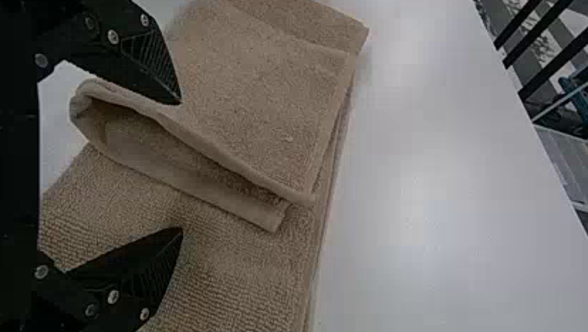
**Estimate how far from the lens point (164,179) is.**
199 mm

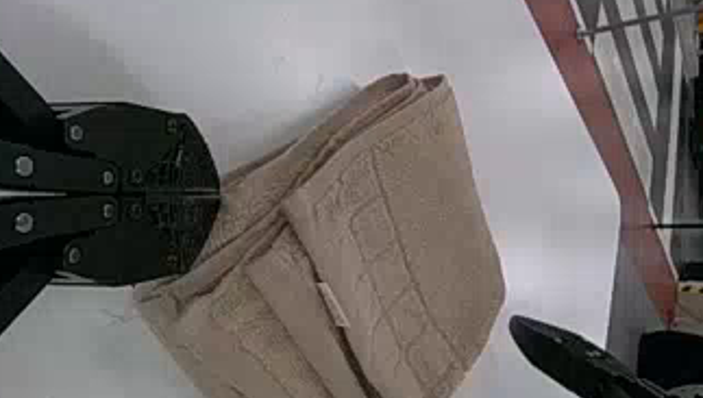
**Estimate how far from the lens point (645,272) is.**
4271 mm

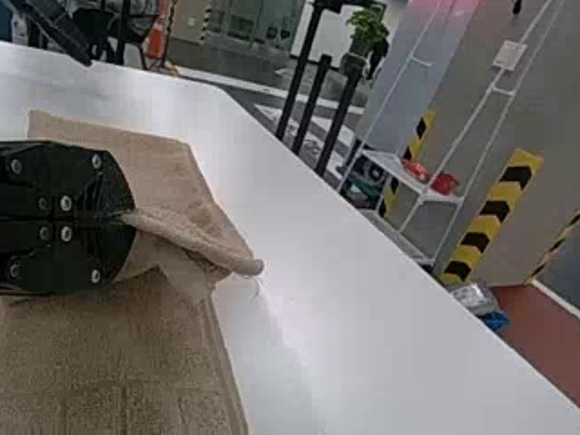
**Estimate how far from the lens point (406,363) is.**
310 mm

